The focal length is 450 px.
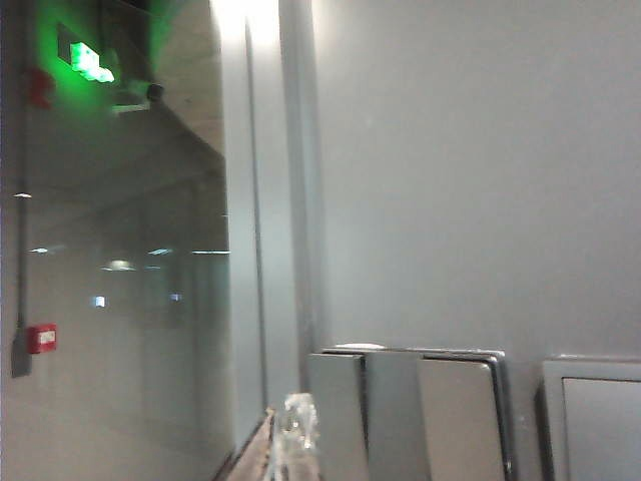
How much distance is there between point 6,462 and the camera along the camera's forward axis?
1.36 m

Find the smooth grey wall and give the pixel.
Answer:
[470, 180]

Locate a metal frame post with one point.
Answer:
(262, 200)
